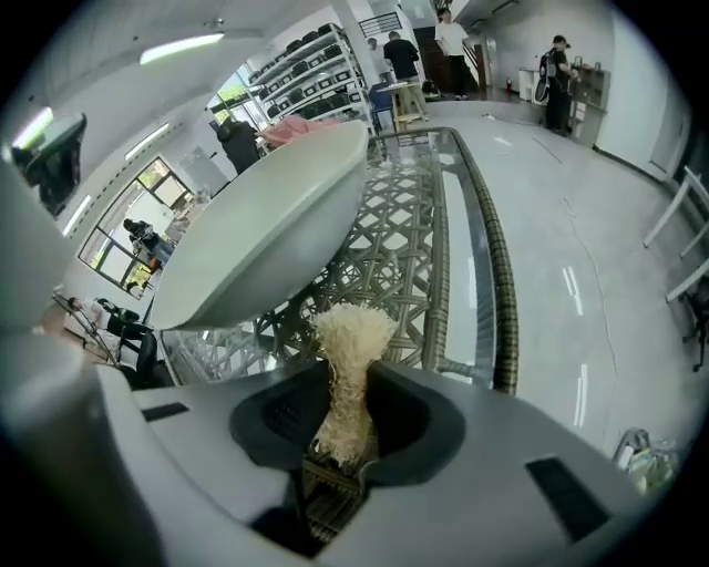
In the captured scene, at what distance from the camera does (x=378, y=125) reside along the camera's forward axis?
231.6 centimetres

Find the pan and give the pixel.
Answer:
(267, 223)
